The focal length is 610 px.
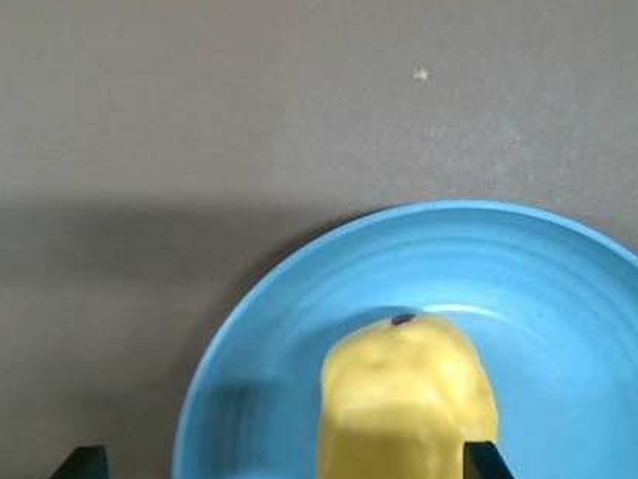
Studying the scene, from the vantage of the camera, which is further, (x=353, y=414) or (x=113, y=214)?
(x=113, y=214)

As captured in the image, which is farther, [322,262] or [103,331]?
[103,331]

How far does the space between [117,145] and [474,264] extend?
13.6 centimetres

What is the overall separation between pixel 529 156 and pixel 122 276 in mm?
156

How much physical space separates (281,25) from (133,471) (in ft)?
0.58

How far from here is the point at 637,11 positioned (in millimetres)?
215

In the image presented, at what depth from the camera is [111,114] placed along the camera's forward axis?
0.22m

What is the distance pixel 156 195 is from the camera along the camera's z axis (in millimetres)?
223

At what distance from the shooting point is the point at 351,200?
221 mm

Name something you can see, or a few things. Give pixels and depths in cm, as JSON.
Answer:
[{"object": "potato", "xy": [401, 464], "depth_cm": 17.4}]

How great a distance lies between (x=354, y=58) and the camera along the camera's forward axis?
0.22m

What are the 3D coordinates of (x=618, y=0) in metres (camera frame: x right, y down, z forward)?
(0.108, -0.086, 0.215)

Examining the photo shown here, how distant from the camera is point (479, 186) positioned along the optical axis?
0.22 m

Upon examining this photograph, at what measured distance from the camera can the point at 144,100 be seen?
0.22 meters

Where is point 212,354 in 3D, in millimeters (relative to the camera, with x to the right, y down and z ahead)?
(-35, 38, 201)

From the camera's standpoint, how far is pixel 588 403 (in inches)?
8.47

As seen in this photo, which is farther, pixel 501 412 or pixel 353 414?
pixel 501 412

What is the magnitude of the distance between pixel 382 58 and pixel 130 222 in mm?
110
